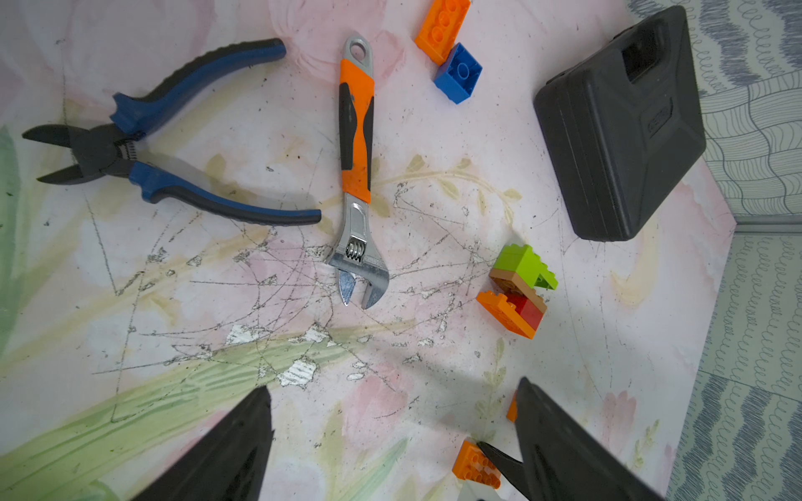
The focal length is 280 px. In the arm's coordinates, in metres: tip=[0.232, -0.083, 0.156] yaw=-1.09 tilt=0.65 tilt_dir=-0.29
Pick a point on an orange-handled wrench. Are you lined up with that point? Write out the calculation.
Orange-handled wrench: pixel (355, 173)
Going straight down, the gripper lands at: (310, 308)
Error right in the picture ~ 0.032 m
Error up in the picture ~ 0.100 m
Picture right, in the arm's axes = (cos(yaw), sin(yaw)) = (cos(-1.09), sin(-1.09)) = (0.462, -0.887)
Picture up, in the arm's axes = (-sin(yaw), cos(yaw)) = (0.887, 0.462)
Move = error right * picture right + error up * picture up = 0.032 * (0.462, -0.887) + 0.100 * (0.887, 0.462) = (0.103, 0.018) m
Goal = tip + move = (0.232, -0.083) + (0.103, 0.018) = (0.335, -0.065) m
Length of the move = sqrt(0.103**2 + 0.018**2) = 0.105 m
Lined up (within 0.02 m)? 0.105 >= 0.02, so no
